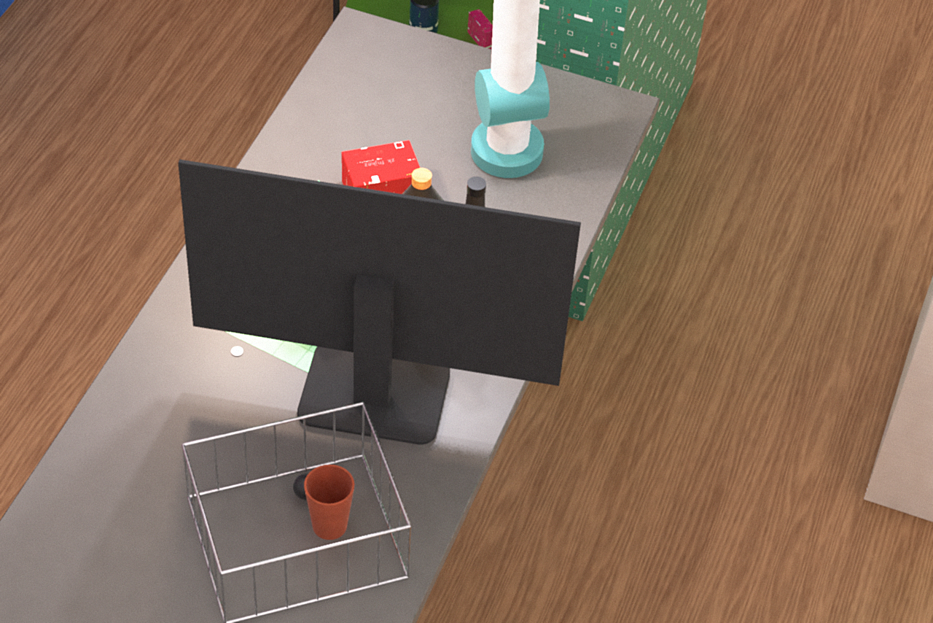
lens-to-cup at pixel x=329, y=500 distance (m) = 2.85
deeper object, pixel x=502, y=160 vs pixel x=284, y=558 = pixel x=502, y=160
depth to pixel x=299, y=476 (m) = 2.87
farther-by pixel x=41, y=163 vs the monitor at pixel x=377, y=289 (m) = 1.81
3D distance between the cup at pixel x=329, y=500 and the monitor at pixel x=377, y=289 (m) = 0.32
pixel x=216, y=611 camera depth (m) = 2.75
